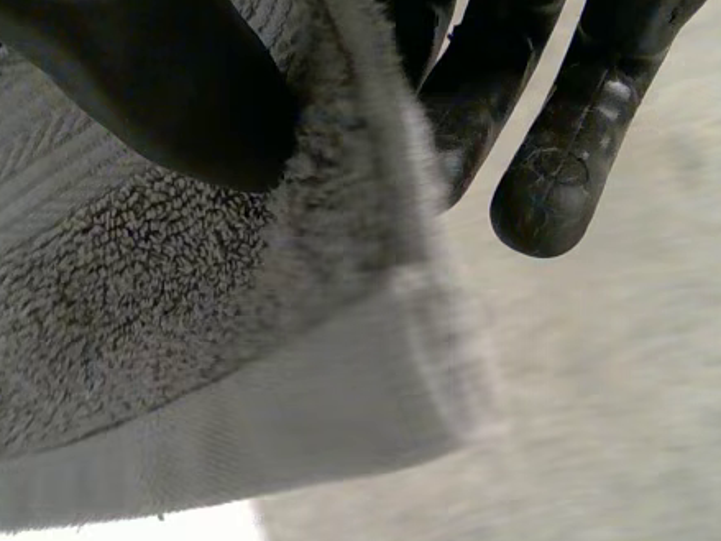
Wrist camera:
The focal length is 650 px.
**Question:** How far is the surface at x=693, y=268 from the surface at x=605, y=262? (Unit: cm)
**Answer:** 8 cm

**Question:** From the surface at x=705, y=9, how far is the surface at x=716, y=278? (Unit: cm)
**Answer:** 26 cm

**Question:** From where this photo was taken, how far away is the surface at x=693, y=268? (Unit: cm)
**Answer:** 65 cm

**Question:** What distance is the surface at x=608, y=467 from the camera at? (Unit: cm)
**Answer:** 68 cm

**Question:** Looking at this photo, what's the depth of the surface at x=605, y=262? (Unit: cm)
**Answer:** 67 cm

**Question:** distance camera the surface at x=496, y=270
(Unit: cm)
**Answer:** 69 cm

